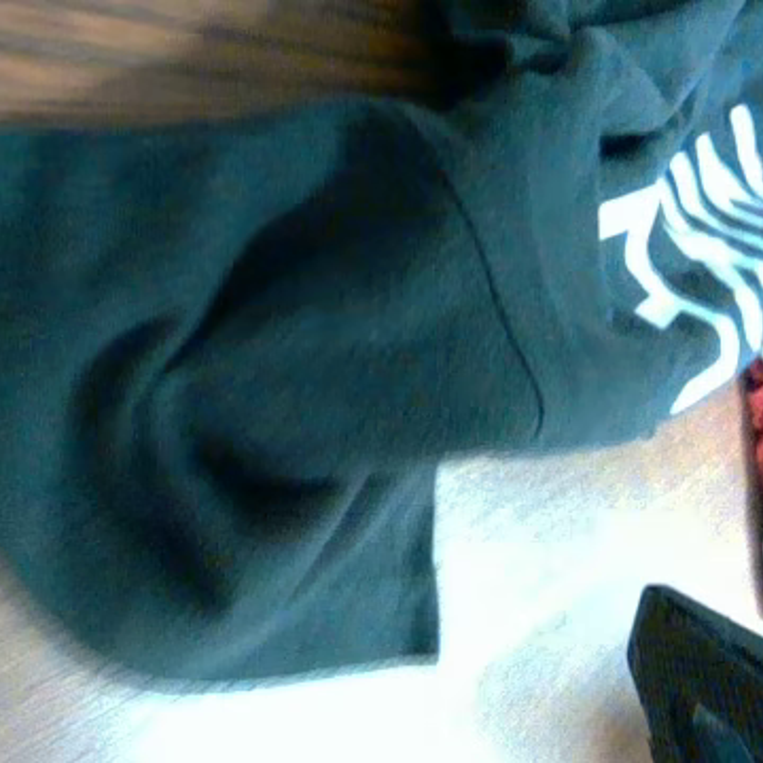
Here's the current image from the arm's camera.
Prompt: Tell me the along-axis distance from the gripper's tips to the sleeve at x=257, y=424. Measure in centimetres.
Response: 5.3 cm

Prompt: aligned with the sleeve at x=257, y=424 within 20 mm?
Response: yes

